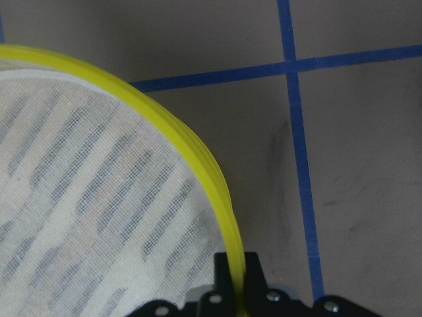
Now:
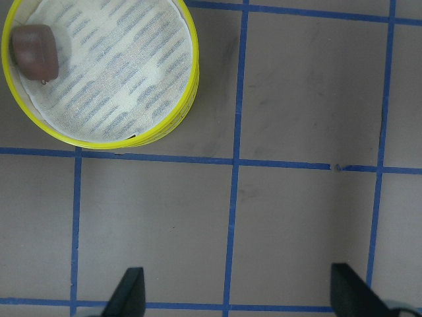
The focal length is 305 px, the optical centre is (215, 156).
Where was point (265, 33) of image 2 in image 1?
[335, 105]
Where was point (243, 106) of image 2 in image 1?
[320, 242]
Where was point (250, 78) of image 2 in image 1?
[322, 189]
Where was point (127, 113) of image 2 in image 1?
out of view
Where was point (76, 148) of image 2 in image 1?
out of view
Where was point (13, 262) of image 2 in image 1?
out of view
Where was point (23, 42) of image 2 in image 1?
out of view
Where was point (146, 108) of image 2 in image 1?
out of view
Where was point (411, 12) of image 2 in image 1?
out of view
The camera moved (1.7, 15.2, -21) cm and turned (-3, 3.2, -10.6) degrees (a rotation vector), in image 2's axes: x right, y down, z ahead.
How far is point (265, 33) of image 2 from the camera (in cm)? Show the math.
In image 1: (335, 105)
Lens distortion: small
With the camera's turn undone = (335, 105) rotated by (3, -3.2, 10.6) degrees = (325, 111)
Parallax in y = 111 - 33 = 78 px
Pixels from centre = 111 - 156 = -45 px
Depth = (focal length * move down - pixels from centre * move ahead) / parallax = (305 * 15.2 - (-45) * (-21)) / 78 = (4636 - 945) / 78 = 3691 / 78 = 47.3 cm
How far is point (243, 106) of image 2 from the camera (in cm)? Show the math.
In image 1: (320, 242)
Lens distortion: small
With the camera's turn undone = (320, 242) rotated by (3, -3.2, 10.6) degrees = (285, 240)
Parallax in y = 240 - 106 = 134 px
Pixels from centre = 240 - 156 = 84 px
Depth = (focal length * move down - pixels from centre * move ahead) / parallax = (305 * 15.2 - 84 * (-21)) / 134 = (4636 - (-1764)) / 134 = 6400 / 134 = 47.8 cm
